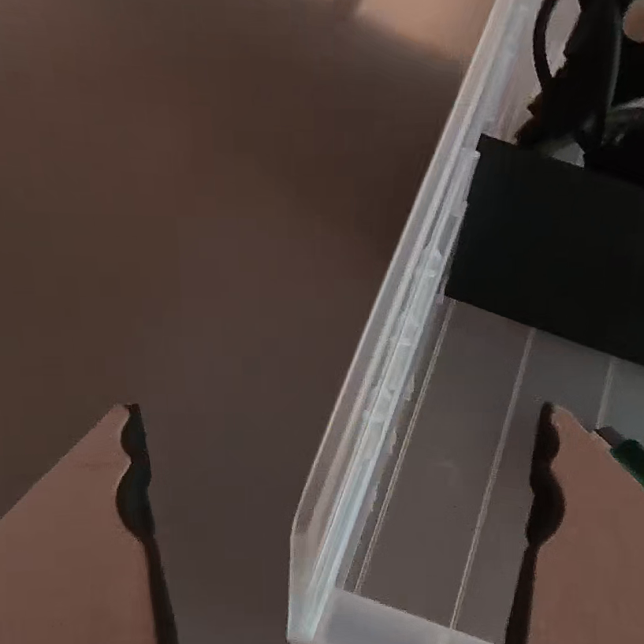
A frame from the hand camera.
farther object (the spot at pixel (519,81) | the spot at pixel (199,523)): The spot at pixel (519,81).
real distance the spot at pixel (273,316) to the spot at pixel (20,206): 12 centimeters.
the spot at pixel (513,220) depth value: 22 centimeters.
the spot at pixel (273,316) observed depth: 26 centimeters.
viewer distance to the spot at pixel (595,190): 20 centimeters.
